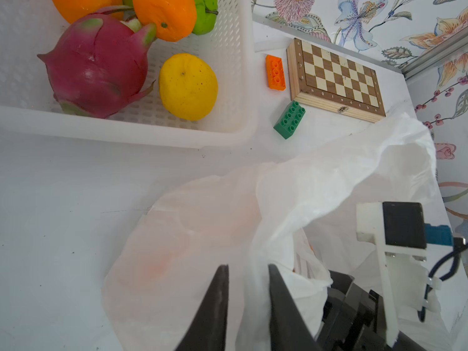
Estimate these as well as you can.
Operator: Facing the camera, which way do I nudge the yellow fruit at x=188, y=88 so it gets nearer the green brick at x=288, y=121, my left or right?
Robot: Left.
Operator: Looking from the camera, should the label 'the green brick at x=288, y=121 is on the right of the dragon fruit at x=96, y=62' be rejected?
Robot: No.
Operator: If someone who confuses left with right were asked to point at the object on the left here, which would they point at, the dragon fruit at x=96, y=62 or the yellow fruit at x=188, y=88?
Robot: The yellow fruit.
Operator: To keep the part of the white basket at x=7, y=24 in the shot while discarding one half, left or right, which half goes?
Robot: Right.
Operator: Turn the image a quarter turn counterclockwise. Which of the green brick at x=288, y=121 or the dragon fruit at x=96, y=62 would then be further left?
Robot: The dragon fruit.
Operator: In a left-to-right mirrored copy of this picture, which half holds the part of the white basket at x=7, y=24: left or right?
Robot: Right.
